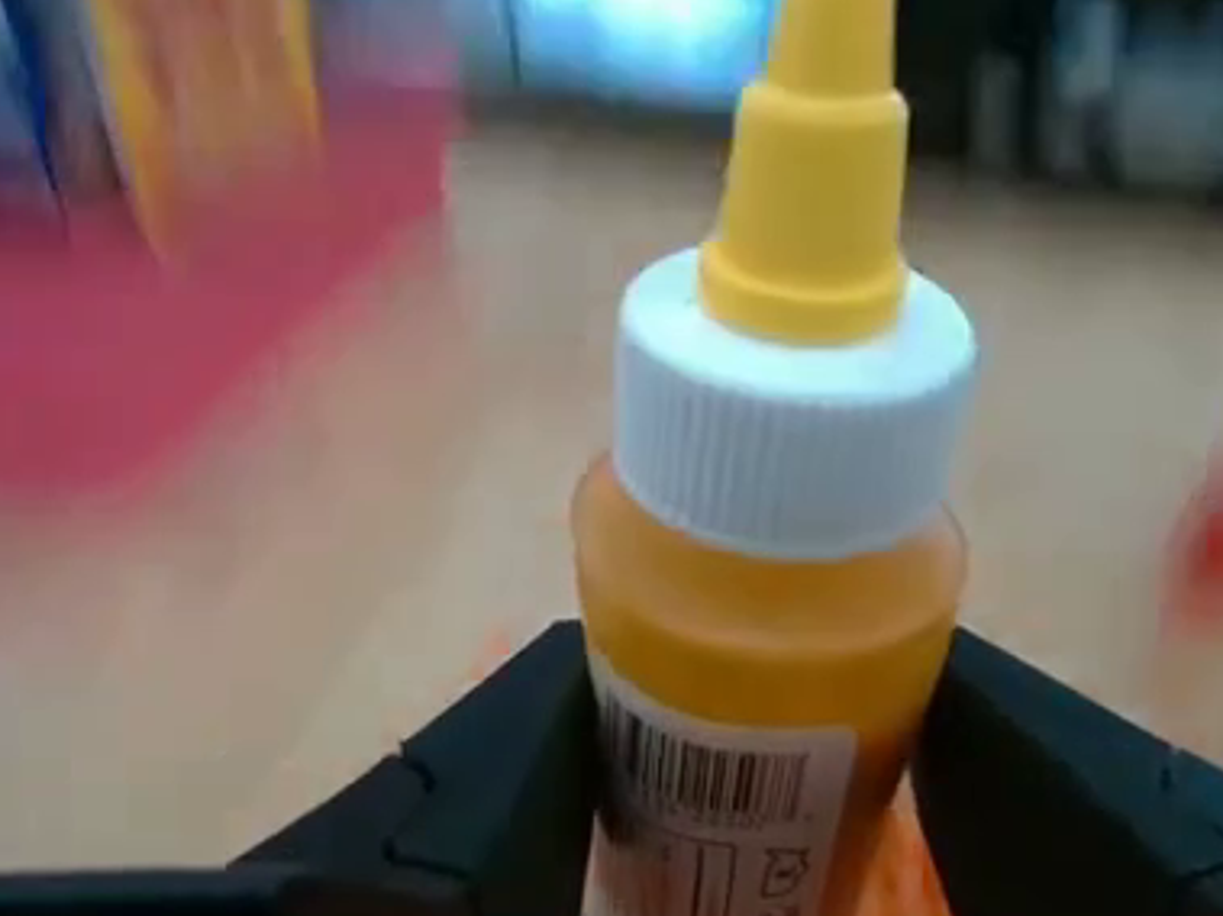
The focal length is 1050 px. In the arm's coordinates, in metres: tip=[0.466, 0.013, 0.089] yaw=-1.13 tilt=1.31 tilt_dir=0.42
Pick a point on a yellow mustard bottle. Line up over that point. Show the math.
Yellow mustard bottle: at (772, 553)
Going straight down, the gripper lands: below the picture
Gap right in the picture ≈ -0.003 m
Gap up in the picture ≈ -0.020 m, ignoring height (the point only appears above the landing spot because of the viewpoint)
Picture right, in the arm's axes = (cos(yaw), sin(yaw)) = (cos(-1.13), sin(-1.13)) = (0.427, -0.904)
Picture up, in the arm's axes = (-sin(yaw), cos(yaw)) = (0.904, 0.427)
Move = gap right × picture right + gap up × picture up = -0.003 × (0.427, -0.904) + (-0.020) × (0.904, 0.427) = (-0.019, -0.006) m
Target = tip + move = (0.466, 0.013) + (-0.019, -0.006) = (0.447, 0.007) m
Distance to move = √((-0.019)² + (-0.006)²) = 0.01992 m
Already lined up (within 0.02 m)? 0.01992 < 0.02, so yes
